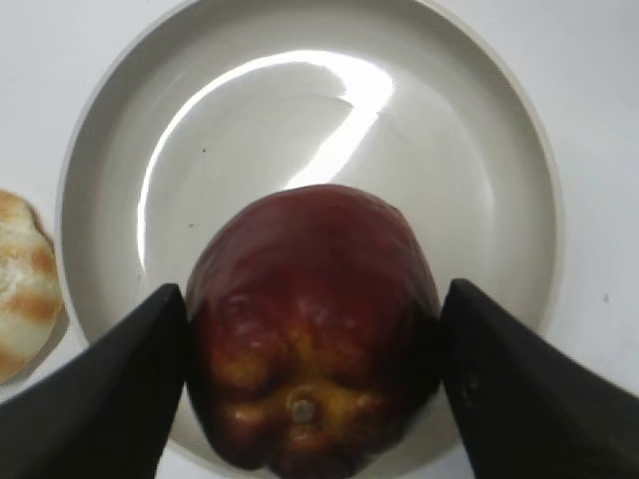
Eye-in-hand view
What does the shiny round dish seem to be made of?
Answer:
It seems to be made of glazed ceramic or smooth plastic.
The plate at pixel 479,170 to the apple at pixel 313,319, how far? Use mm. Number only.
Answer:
137
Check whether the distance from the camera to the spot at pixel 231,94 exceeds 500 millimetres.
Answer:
no
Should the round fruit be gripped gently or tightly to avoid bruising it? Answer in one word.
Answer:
Gently
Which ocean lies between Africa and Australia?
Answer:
The Indian Ocean lies between Africa and Australia.
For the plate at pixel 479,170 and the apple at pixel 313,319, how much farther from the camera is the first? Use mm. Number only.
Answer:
112
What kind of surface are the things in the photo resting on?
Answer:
A plain white surface
